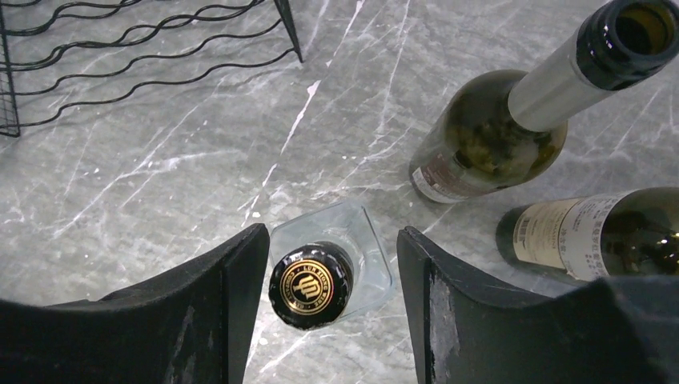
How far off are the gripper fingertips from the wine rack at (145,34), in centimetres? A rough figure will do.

Around 43 cm

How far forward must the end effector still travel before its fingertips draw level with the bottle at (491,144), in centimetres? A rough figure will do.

Around 7 cm

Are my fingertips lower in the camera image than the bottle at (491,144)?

Yes

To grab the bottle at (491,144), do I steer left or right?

Right

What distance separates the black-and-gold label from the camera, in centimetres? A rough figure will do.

Around 12 cm

